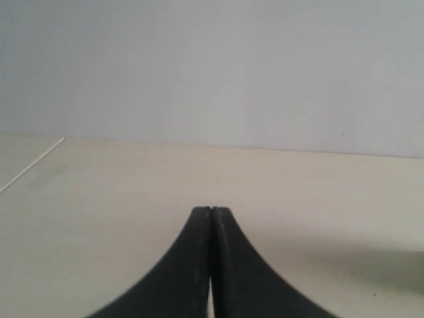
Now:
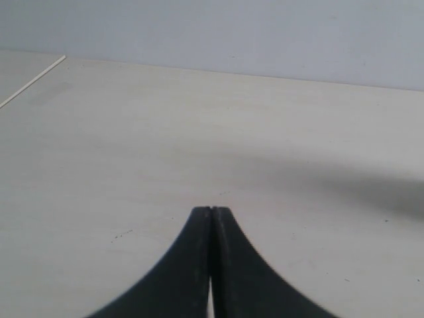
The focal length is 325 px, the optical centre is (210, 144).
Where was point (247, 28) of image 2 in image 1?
[233, 106]
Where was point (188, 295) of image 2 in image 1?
on the gripper
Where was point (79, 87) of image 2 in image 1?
[77, 168]
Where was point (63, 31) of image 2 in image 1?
[64, 115]
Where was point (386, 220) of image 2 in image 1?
[375, 295]
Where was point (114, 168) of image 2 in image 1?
[109, 252]
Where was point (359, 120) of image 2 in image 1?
[343, 190]
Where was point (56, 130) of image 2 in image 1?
[54, 214]
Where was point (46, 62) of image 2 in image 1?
[46, 144]
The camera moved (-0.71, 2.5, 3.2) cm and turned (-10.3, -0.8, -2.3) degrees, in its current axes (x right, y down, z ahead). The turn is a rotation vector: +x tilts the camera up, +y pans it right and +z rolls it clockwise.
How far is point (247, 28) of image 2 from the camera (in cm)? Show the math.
Match in image 1: (233, 106)
Lens distortion: small
Corrected for the turn = (233, 106) rotated by (10.3, 0.8, 2.3) degrees = (241, 46)
Disparity in y = 46 - 28 = 18 px
Pixels from centre = 46 - 144 = -98 px
Depth = (focal length · move down - pixels from centre · move ahead) / disparity = (325 · 2.5 - (-98) · 3.2) / 18 = (812.5 - (-313.6)) / 18 = 1126.1 / 18 = 62.6 cm
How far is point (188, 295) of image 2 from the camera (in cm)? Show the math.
Match in image 1: it moves with the camera, so can't triangulate
Depth ≈ 6.5 cm
